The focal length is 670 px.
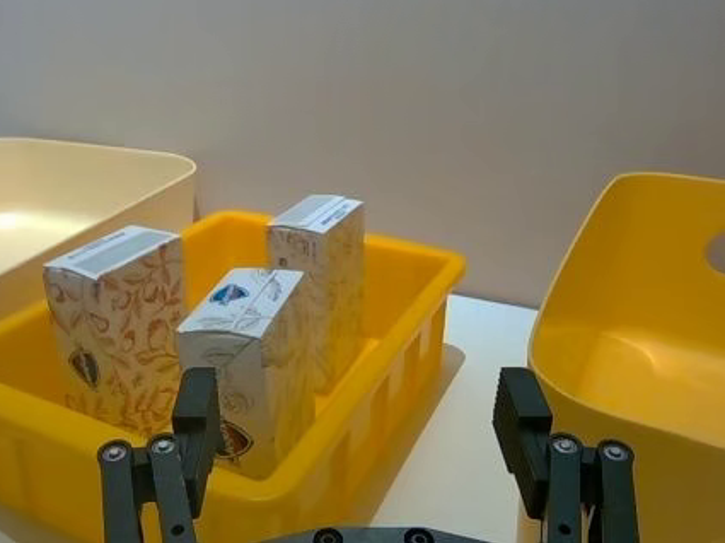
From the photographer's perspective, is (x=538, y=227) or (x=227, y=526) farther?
(x=538, y=227)

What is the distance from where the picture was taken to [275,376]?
10.25 inches

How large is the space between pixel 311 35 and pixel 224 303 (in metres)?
0.296

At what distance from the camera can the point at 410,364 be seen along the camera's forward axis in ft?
1.181

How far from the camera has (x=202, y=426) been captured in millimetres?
156

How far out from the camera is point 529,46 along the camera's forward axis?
45.1cm

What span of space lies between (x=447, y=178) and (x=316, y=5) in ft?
0.522

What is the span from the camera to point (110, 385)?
0.309 m

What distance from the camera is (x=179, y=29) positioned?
20.77 inches

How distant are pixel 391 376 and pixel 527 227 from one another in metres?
0.217

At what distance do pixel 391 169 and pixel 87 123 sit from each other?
29.0 cm

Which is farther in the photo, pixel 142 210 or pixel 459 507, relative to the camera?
pixel 142 210

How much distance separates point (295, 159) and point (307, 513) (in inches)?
13.21

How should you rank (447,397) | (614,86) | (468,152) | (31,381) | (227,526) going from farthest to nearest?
(468,152) > (614,86) > (447,397) > (31,381) > (227,526)

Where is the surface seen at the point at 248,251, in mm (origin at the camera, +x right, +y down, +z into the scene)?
(-81, -14, 467)

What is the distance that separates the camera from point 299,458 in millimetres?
235

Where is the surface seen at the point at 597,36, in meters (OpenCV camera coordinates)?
(0.151, -0.151, 0.435)

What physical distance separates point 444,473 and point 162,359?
0.506ft

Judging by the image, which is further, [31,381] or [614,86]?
[614,86]

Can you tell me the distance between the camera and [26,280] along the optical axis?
35.5cm

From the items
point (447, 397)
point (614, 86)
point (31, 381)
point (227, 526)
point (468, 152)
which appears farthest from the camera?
point (468, 152)

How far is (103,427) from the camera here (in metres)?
0.243

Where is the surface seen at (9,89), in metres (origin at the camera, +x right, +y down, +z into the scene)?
(-0.336, -0.173, 0.611)
